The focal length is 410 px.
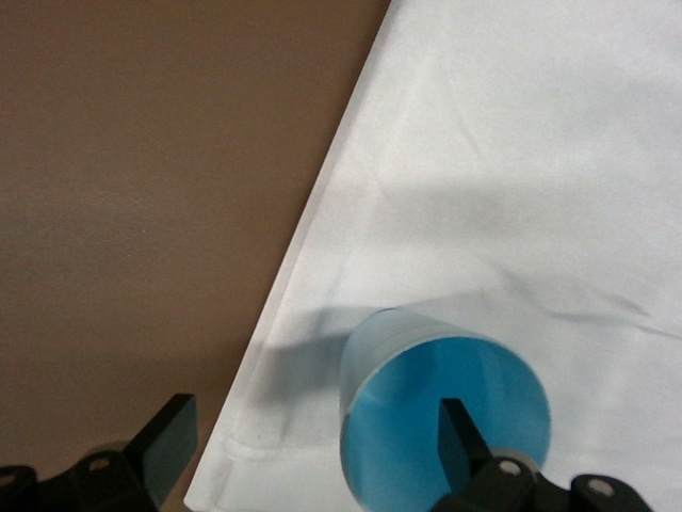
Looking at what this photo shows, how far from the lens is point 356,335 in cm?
20.9

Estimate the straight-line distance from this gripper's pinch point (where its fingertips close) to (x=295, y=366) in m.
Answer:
0.056

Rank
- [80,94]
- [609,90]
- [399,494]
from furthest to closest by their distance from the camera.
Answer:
[609,90]
[80,94]
[399,494]

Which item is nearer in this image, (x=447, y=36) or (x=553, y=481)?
(x=447, y=36)

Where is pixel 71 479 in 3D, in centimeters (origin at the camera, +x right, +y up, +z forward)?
(-6.6, -5.3, 9.9)

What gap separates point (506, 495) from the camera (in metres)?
0.094

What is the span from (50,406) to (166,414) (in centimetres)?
12.3

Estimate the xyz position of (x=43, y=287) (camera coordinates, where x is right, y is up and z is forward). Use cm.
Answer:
(-15.0, -1.3, 20.3)

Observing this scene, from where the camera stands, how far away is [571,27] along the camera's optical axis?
0.715 ft

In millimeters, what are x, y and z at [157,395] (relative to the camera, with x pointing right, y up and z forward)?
(-98, -70, 215)

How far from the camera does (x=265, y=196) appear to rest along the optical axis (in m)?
0.212

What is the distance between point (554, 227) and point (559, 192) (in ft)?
0.064

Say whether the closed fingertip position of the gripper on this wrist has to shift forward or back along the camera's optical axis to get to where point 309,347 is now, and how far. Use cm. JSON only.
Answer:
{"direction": "forward", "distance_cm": 5.4}

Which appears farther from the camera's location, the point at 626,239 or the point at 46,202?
the point at 626,239

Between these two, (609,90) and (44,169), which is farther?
(609,90)

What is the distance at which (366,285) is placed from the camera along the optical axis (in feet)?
0.718

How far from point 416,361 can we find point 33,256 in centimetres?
20.1

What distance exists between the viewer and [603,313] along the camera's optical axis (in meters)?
0.238

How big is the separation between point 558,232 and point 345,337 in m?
0.132

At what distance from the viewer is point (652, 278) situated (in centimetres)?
23.9

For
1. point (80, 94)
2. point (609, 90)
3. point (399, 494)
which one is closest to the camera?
point (399, 494)

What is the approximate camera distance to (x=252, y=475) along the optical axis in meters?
0.219

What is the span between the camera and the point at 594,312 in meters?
0.237

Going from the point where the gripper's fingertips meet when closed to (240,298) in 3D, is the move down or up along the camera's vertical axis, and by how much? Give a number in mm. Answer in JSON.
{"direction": "up", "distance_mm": 43}

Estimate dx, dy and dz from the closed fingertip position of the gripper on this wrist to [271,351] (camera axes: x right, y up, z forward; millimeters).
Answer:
(-28, 15, 51)

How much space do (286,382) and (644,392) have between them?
8.40 inches

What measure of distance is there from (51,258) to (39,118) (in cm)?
6.7
